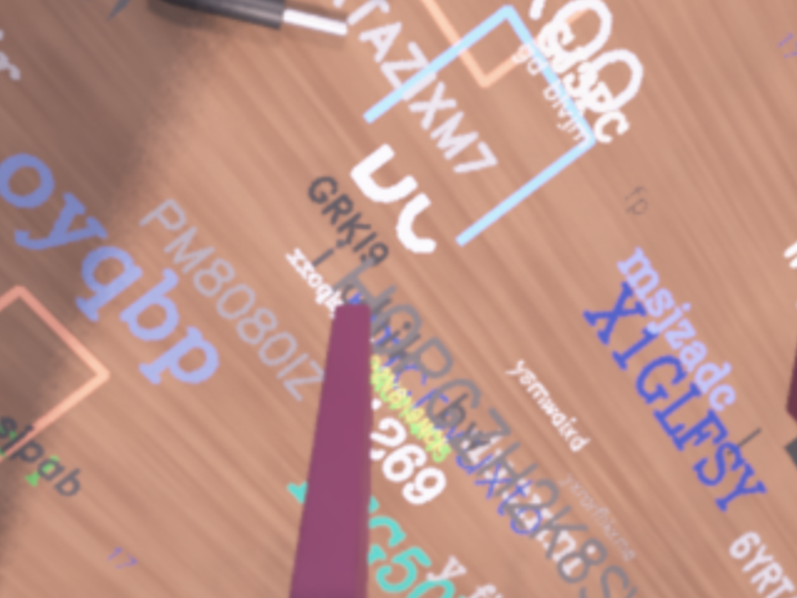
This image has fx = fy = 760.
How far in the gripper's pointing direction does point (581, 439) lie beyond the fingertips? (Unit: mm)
Roughly 122 mm.

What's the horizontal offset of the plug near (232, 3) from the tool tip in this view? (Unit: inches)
Just about 2.7 in to the left.

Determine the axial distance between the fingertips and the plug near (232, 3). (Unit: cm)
The plug near (232, 3): 10.9 cm.

